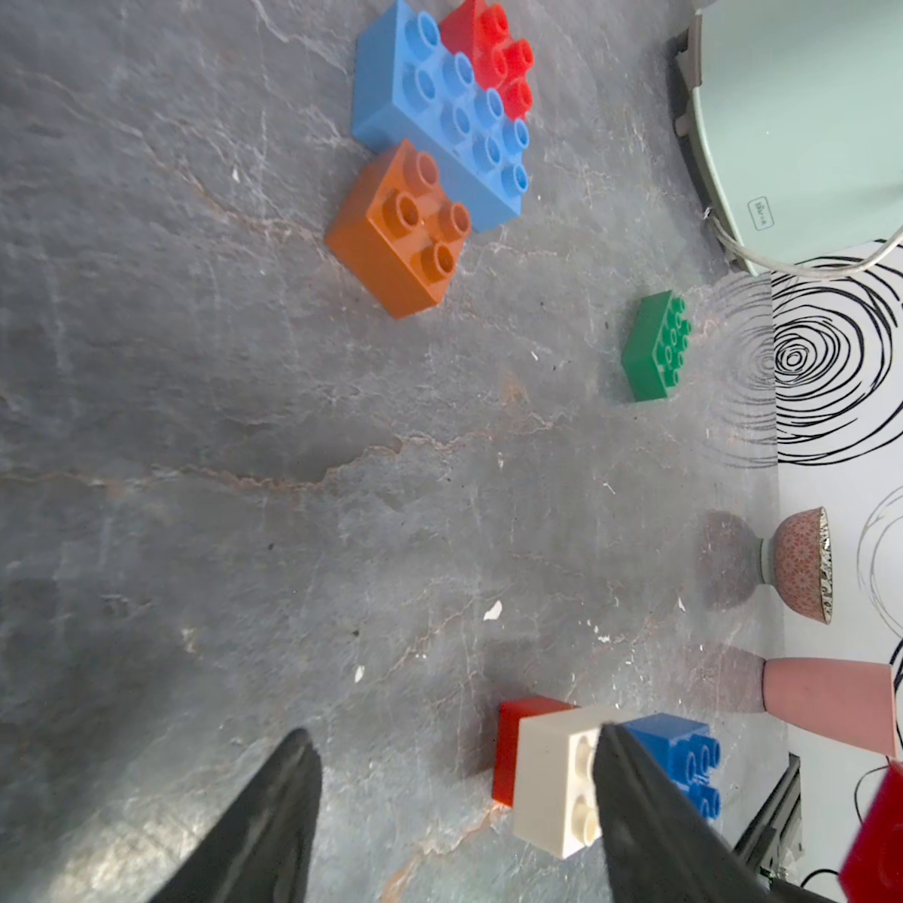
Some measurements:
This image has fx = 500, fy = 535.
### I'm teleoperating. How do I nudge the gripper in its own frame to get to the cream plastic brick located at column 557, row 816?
The fingertips will meet the cream plastic brick located at column 557, row 816 after a gripper-frame move of 1.2 inches right, 2.8 inches down and 1.1 inches forward.

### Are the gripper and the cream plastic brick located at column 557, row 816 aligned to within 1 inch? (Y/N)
N

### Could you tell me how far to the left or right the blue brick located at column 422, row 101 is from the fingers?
Roughly 0.3 inches left for the blue brick located at column 422, row 101.

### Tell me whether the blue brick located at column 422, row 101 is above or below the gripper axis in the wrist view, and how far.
4.2 inches up.

